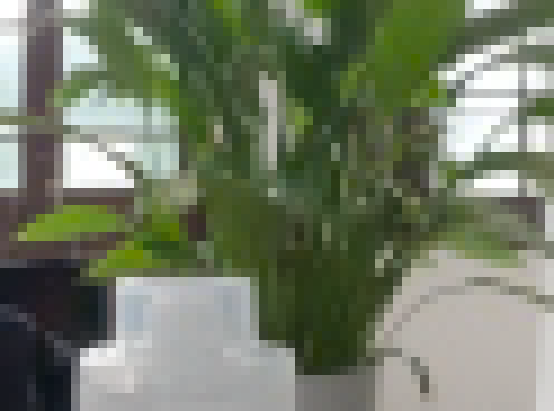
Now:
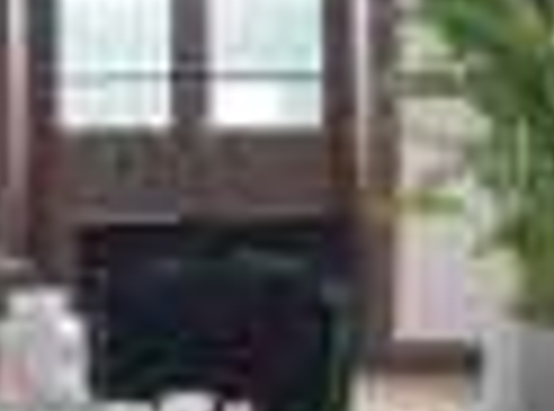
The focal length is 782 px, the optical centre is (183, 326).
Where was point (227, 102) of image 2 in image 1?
[78, 163]
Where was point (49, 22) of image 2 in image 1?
out of view
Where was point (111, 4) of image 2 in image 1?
out of view
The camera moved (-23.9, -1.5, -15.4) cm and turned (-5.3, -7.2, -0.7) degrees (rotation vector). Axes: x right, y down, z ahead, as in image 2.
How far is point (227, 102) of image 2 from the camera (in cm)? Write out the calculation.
Same point in image 1: (78, 163)
Lens distortion: too large to triangulate
Depth by eye ≈ 363.9 cm
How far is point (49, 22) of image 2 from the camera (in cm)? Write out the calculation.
Same point in image 1: out of view, so can't triangulate
Depth by eye ≈ 352.1 cm
